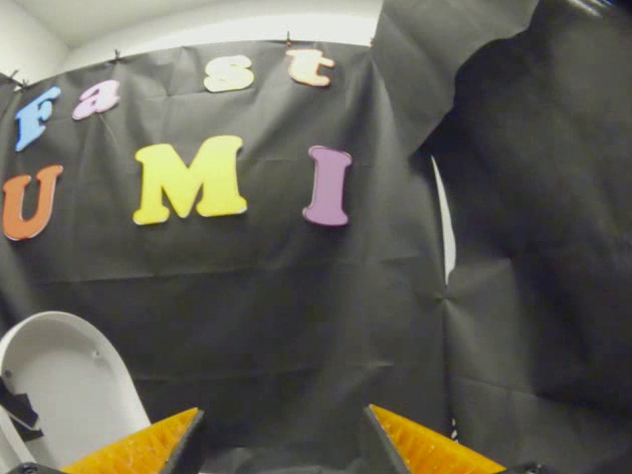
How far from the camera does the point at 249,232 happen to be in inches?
43.03

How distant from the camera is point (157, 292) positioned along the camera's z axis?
1004mm

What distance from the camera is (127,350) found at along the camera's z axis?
3.117 feet

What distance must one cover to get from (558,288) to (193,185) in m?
1.13

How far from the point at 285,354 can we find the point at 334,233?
1.709 ft

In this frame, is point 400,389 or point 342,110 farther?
point 342,110

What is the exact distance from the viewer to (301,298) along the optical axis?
109.8 centimetres

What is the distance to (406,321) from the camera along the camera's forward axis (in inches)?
41.71

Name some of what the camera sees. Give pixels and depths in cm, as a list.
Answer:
- cloth wall (261, 321): 106.3 cm

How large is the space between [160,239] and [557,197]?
1.16m

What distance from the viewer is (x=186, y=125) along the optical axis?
1.09 metres

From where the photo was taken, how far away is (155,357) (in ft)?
3.19

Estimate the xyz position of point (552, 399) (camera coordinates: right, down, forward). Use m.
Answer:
(0.547, 0.375, 0.482)

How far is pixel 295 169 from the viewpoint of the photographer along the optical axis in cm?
114.7

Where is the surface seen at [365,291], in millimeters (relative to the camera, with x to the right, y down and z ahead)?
(175, 217, 1120)

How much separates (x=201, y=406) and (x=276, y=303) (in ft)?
1.75
